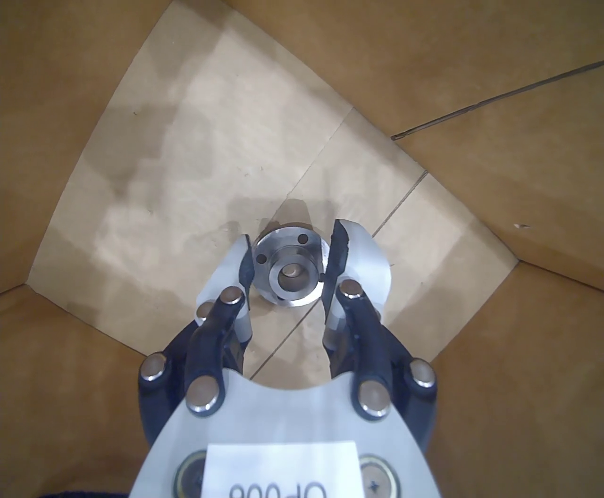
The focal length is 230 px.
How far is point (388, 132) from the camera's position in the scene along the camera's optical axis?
127mm

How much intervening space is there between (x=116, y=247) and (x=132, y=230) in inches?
0.64

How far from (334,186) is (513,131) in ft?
0.279

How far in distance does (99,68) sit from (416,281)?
22.3 cm

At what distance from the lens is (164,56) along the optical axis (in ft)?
0.379

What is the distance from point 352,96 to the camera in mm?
117

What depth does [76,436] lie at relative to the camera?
10.0cm

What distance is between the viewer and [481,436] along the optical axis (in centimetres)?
11.9

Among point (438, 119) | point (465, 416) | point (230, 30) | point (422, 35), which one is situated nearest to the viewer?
point (422, 35)

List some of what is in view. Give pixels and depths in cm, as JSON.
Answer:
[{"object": "single box", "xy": [156, 197], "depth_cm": 13.7}]

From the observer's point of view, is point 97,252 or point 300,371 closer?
point 97,252

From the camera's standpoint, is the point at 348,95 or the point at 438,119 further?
the point at 348,95

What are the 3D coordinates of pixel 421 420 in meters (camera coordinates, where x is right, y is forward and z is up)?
(0.034, 0.056, -0.047)

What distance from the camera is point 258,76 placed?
121 millimetres

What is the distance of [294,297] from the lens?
0.144m

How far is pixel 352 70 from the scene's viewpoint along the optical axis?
0.322 feet

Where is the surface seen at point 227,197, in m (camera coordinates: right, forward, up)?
(-0.039, 0.139, 0.027)

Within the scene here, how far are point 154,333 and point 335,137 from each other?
0.179m
